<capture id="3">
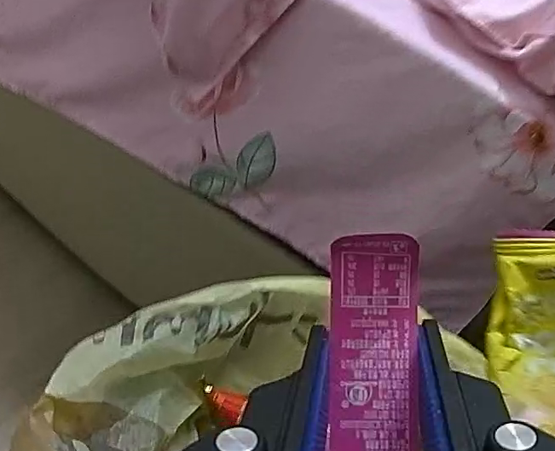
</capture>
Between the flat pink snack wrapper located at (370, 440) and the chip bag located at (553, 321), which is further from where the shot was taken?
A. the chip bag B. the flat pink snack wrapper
A. the chip bag
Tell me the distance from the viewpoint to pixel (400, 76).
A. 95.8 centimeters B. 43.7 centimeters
B. 43.7 centimeters
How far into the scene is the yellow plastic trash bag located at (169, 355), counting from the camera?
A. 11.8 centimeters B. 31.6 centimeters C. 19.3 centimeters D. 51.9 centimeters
C. 19.3 centimeters
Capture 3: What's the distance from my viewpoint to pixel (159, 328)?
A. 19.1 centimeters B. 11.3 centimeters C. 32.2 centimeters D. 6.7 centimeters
A. 19.1 centimeters
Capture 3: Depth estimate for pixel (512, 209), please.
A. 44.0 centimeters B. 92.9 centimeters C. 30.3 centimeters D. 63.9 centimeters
A. 44.0 centimeters
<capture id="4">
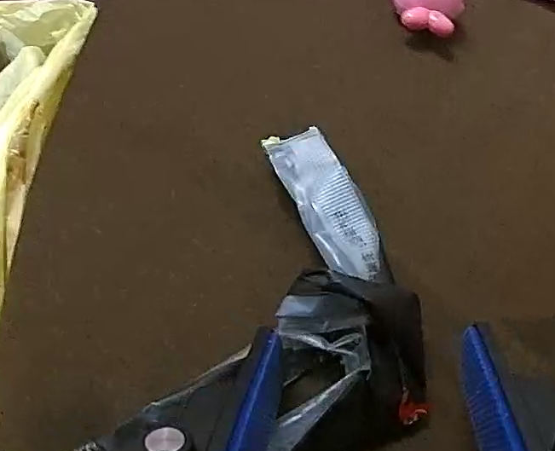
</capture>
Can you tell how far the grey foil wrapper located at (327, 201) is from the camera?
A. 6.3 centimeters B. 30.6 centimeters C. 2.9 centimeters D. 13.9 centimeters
D. 13.9 centimeters
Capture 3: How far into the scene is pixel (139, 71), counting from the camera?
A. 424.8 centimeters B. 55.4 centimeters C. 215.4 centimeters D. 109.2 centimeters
B. 55.4 centimeters
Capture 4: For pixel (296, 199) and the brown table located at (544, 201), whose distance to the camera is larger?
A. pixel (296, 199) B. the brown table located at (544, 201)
B. the brown table located at (544, 201)
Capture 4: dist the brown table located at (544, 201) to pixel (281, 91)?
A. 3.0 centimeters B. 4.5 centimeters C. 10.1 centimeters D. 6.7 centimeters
C. 10.1 centimeters
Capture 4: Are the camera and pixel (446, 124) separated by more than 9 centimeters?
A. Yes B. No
A. Yes
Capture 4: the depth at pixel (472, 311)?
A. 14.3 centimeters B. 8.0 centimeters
A. 14.3 centimeters
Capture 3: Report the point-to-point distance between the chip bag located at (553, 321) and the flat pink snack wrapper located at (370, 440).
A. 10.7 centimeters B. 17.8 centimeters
A. 10.7 centimeters
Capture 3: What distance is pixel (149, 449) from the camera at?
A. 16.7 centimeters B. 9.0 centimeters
A. 16.7 centimeters
